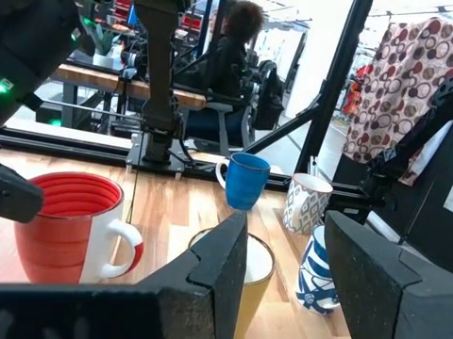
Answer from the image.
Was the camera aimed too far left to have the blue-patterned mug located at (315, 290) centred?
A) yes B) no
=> A
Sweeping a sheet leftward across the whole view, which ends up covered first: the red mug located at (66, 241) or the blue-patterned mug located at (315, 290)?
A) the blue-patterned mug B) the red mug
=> A
